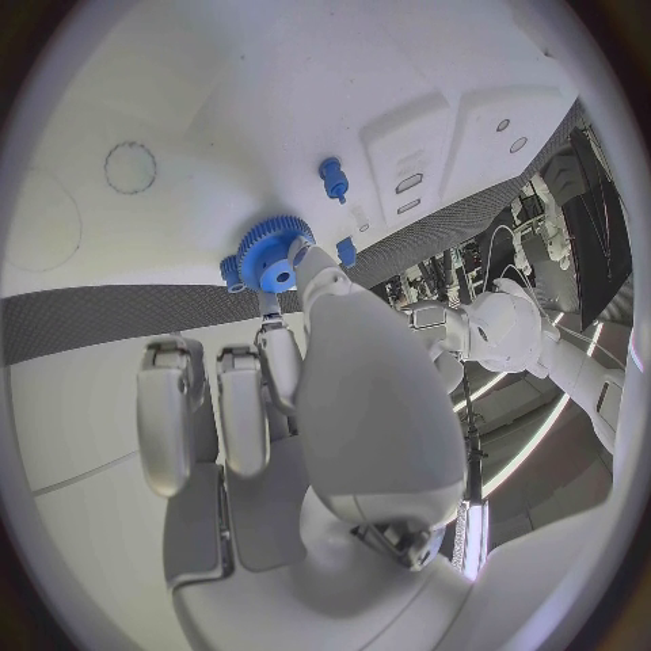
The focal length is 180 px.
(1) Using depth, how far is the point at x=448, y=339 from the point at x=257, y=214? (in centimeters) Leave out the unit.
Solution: 23.8
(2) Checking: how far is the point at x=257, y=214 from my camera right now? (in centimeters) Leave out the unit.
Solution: 11.0
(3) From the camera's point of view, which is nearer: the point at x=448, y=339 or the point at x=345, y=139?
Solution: point at x=345, y=139
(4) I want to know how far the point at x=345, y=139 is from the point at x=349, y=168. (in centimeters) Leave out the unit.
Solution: 2.3
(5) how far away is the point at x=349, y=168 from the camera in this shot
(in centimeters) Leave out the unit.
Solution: 10.1
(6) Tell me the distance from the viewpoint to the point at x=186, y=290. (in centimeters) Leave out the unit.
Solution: 16.0
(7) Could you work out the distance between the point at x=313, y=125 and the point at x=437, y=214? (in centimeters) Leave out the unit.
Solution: 24.3
